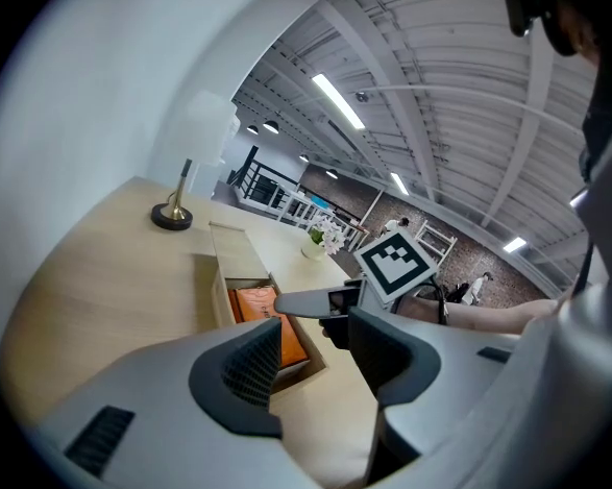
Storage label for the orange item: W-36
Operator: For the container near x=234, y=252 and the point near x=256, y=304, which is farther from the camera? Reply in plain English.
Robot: Seen from the camera, of the container near x=234, y=252 and the point near x=256, y=304 the further one is the container.
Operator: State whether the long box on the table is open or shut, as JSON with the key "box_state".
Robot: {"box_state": "open"}
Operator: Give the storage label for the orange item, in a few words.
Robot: W-36
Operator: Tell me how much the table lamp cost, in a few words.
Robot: Can't tell from the photo.
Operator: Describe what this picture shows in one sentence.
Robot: A gripper reaches over a pale wooden table with a lamp, a vase of flowers and a long box holding something orange, in a large room with a white beamed ceiling and a brick wall.
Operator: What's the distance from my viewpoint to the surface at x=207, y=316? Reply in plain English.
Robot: The surface at x=207, y=316 is at a depth of 0.8 ft.
